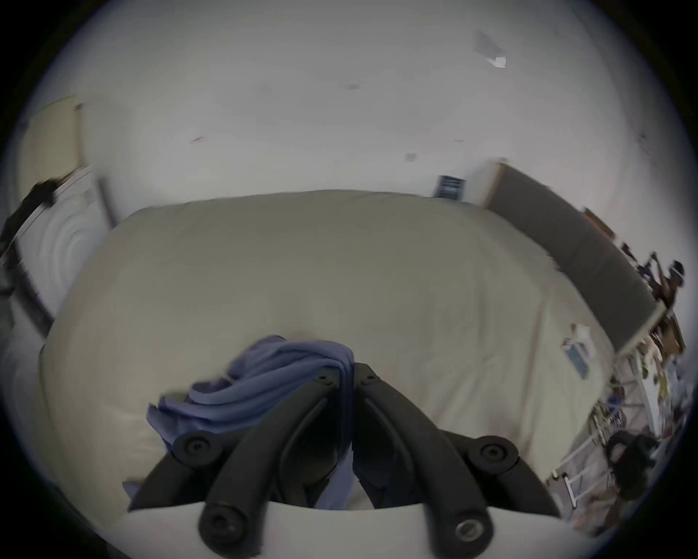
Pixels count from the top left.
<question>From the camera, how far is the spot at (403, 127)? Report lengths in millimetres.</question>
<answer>750 mm</answer>
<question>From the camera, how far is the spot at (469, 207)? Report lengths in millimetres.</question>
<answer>957 mm</answer>
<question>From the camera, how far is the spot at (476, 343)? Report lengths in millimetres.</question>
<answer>360 mm</answer>
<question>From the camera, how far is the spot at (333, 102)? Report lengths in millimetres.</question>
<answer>628 mm</answer>
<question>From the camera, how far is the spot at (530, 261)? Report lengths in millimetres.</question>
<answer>623 mm</answer>
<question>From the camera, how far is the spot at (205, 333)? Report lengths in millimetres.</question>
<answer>298 mm</answer>
